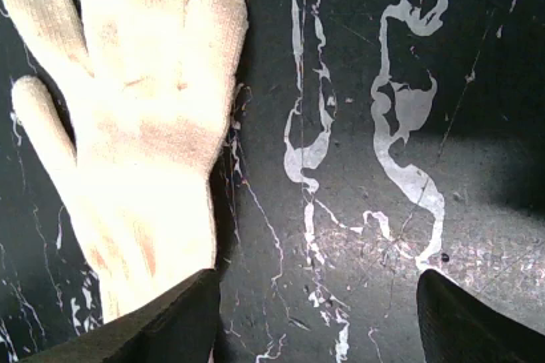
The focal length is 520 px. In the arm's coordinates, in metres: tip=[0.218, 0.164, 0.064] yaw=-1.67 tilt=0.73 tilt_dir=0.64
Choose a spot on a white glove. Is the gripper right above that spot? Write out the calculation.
White glove: pixel (144, 79)
Spot straight below the gripper: (392, 224)
Gap right in the image ≈ -0.109 m
Gap up in the image ≈ 0.046 m
Image right, in the arm's axes = (cos(yaw), sin(yaw)) = (cos(-1.67), sin(-1.67)) = (-0.099, -0.995)
Image up, in the arm's axes = (-sin(yaw), cos(yaw)) = (0.995, -0.099)
Move = gap right × image right + gap up × image up = -0.109 × (-0.099, -0.995) + 0.046 × (0.995, -0.099) = (0.057, 0.104) m
Target = tip + move = (0.218, 0.164) + (0.057, 0.104) = (0.275, 0.268) m
Distance to move = √(0.057² + 0.104²) = 0.119 m
Lined up (within 0.02 m)? 0.119 ≥ 0.02, so no
